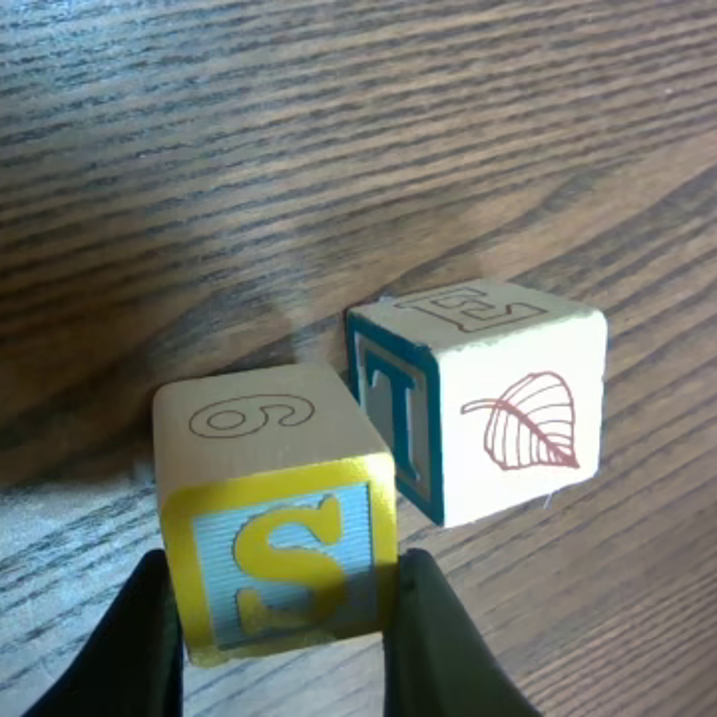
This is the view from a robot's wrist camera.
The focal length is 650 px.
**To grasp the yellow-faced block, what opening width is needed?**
2.8 cm.

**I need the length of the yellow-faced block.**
4.2 cm.

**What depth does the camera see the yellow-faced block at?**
8.3 cm.

